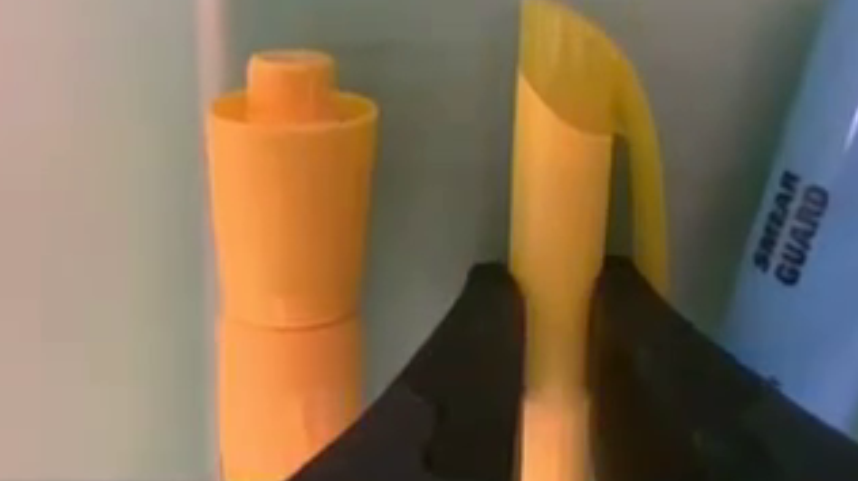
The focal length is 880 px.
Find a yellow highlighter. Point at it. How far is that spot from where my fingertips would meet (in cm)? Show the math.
Where the fingertips would meet: pixel (553, 324), depth: about 10.9 cm
Yellow highlighter: pixel (291, 129), depth: about 8.6 cm
Ahead = object depth - fingertip depth = 8.6 - 10.9 = -2.3 cm
Right of the fingertips: about -2.8 cm
Down from the fingertips: about -2.3 cm
Distance = sqrt(ahead^2 + right^2 + down^2) = sqrt((-2.3)^2 + (-2.8)^2 + (-2.3)^2) = 4.3 cm
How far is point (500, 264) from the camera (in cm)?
10.4
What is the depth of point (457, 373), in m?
0.076
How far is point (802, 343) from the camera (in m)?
0.090
